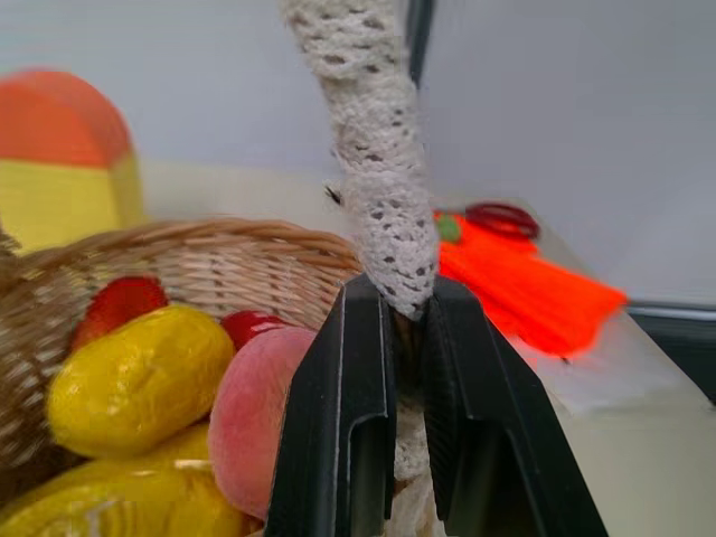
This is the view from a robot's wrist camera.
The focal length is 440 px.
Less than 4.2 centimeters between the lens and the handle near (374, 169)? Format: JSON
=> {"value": false}
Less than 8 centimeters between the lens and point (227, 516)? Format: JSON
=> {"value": false}
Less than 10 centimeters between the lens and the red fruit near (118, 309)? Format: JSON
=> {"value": false}
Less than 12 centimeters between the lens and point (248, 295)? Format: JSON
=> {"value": false}
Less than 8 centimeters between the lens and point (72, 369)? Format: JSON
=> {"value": false}
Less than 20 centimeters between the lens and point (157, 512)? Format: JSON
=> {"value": true}
